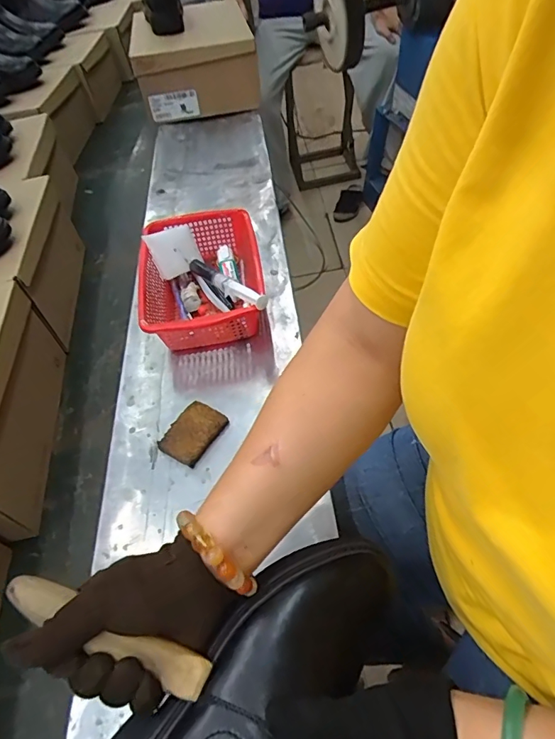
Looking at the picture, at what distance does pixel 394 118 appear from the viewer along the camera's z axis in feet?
5.375

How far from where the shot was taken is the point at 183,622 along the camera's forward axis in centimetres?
29.0

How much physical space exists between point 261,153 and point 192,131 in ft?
0.679

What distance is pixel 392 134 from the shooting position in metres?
1.712

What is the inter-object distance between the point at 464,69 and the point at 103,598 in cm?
33.2

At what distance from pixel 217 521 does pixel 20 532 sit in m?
0.287

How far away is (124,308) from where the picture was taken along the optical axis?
684 mm

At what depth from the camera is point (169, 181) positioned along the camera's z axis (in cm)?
87.4

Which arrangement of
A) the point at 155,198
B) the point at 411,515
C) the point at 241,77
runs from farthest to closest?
the point at 241,77 → the point at 155,198 → the point at 411,515

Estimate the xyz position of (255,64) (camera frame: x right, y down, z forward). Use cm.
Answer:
(-4.7, -65.7, 99.6)

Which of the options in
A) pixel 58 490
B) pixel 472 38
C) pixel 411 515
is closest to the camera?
pixel 472 38

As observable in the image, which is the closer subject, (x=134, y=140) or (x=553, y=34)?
(x=553, y=34)

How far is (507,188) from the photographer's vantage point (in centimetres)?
18.5

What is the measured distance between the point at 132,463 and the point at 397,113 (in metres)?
1.614

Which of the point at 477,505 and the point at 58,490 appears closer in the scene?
the point at 477,505

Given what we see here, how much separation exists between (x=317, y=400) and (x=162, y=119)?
0.942 metres

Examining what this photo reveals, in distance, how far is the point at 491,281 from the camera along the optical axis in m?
0.192

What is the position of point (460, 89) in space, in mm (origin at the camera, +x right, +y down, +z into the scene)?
(80, -123, 202)

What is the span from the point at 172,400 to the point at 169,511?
136 millimetres

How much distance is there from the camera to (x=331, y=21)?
1.309 m

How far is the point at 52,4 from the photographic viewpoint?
110.4 cm

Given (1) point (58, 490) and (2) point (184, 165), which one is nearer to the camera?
(1) point (58, 490)

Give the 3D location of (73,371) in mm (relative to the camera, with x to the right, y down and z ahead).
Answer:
(-272, 2, 617)
